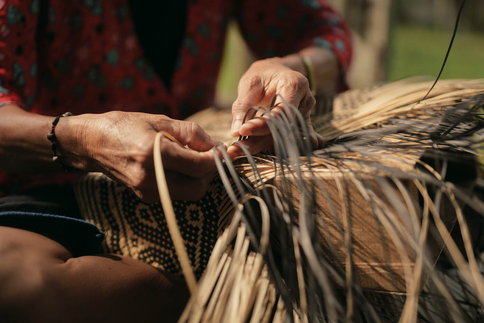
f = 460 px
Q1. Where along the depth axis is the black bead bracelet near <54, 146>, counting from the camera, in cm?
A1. 50.9 centimeters

